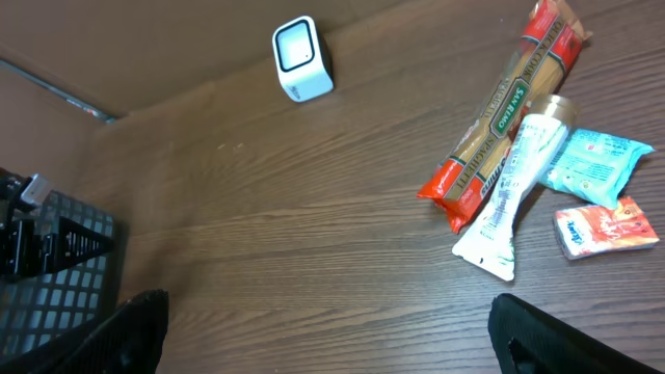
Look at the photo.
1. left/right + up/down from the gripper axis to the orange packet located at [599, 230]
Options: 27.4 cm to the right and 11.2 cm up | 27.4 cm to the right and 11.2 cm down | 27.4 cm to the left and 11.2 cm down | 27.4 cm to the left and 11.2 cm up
27.4 cm to the right and 11.2 cm down
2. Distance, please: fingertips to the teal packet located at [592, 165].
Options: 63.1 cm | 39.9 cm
39.9 cm
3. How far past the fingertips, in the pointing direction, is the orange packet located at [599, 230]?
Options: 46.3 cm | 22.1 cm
22.1 cm
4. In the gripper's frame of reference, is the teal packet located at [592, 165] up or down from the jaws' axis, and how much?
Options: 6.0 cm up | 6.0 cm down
6.0 cm down
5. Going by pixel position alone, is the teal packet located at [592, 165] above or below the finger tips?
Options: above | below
above
